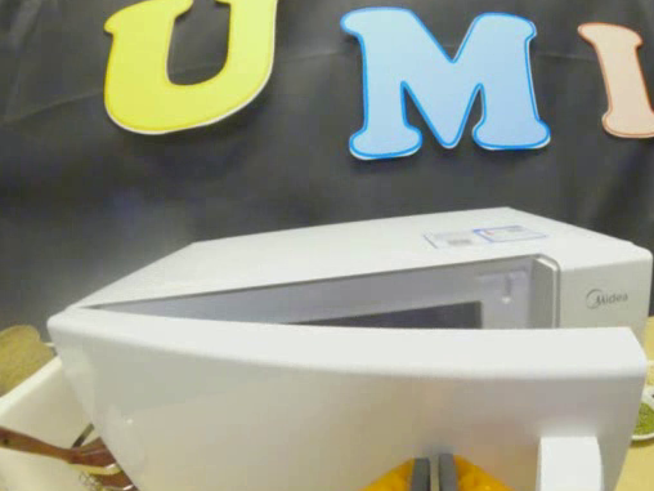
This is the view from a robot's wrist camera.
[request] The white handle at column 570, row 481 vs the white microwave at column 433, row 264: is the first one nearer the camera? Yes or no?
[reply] Yes
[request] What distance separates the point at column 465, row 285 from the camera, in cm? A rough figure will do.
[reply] 26cm
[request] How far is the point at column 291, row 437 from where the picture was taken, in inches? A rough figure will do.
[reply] 6in
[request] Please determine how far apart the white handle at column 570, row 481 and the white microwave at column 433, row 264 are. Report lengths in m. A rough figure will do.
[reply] 0.18m
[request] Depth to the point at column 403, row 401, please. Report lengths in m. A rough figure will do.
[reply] 0.14m
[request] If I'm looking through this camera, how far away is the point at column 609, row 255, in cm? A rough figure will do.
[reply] 22cm
